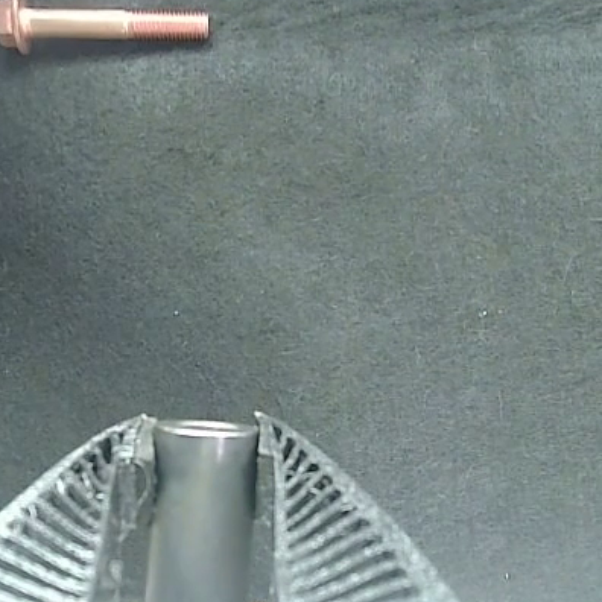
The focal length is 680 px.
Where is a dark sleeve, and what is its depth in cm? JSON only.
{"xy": [199, 532], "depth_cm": 12.1}
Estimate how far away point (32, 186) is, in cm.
25.2
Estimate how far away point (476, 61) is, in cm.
25.1
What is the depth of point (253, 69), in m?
0.25
